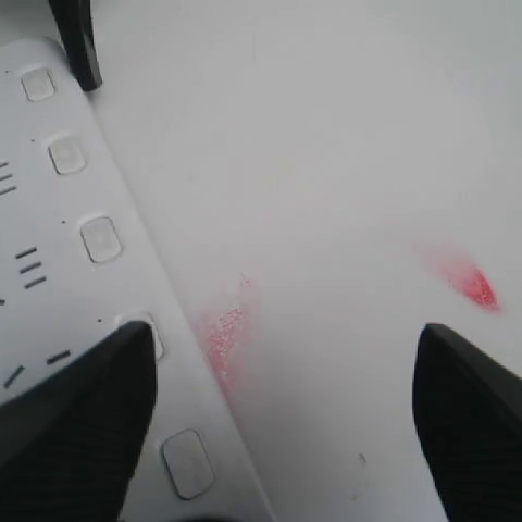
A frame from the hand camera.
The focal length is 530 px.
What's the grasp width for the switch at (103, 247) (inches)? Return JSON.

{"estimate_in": 0.4}

